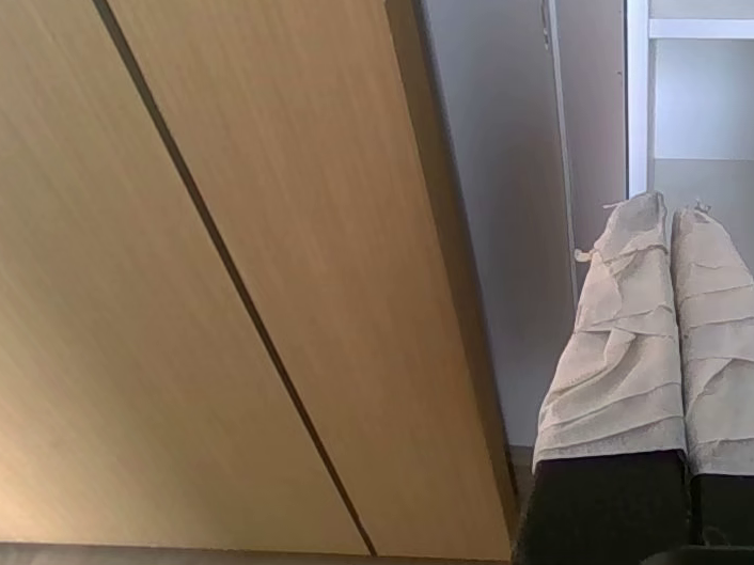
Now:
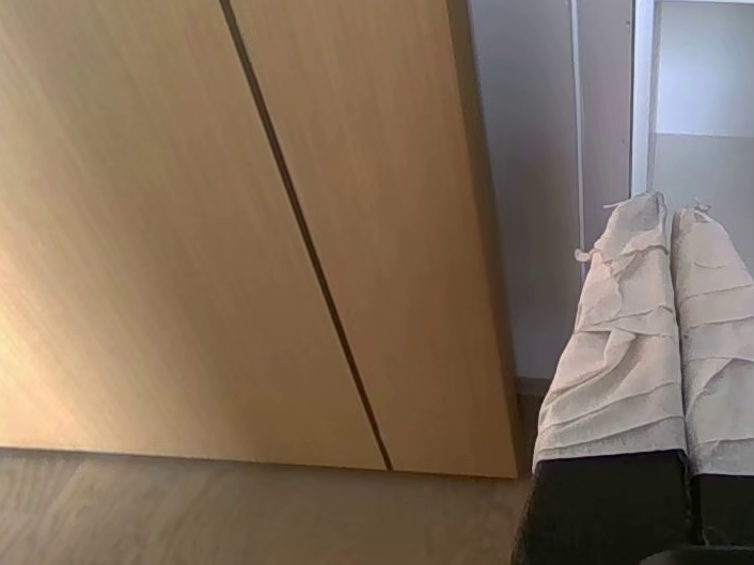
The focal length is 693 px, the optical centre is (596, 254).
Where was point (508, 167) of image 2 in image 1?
[490, 236]
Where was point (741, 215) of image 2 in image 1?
[748, 249]
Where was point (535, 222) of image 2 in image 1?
[523, 292]
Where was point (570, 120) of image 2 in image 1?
[558, 184]
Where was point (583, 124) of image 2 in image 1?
[573, 188]
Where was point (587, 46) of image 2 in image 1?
[574, 104]
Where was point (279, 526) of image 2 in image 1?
out of view
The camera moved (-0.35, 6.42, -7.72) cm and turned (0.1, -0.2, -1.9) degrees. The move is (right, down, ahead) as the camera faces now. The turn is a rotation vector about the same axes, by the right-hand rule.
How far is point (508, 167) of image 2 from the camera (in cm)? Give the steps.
Same point in image 1: (490, 236)
Lens distortion: small
With the camera's turn undone = (490, 236) rotated by (-0.1, 0.2, 1.9) degrees = (493, 234)
Parallax in y = 234 - 167 = 67 px
Pixels from centre = 234 - 254 = -20 px
Depth = (focal length * move down - pixels from centre * move ahead) / parallax = (693 * 6.42 - (-20) * (-7.72)) / 67 = (4449.06 - 154.4) / 67 = 4294.66 / 67 = 64.1 cm
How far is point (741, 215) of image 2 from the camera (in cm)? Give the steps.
Same point in image 1: (748, 249)
Lens distortion: small
With the camera's turn undone = (748, 249) rotated by (-0.1, 0.2, 1.9) degrees = (751, 255)
Parallax in y = 255 - 215 = 40 px
Pixels from centre = 255 - 254 = 1 px
Depth = (focal length * move down - pixels from centre * move ahead) / parallax = (693 * 6.42 - 1 * (-7.72)) / 40 = (4449.06 - (-7.72)) / 40 = 4456.78 / 40 = 111.4 cm
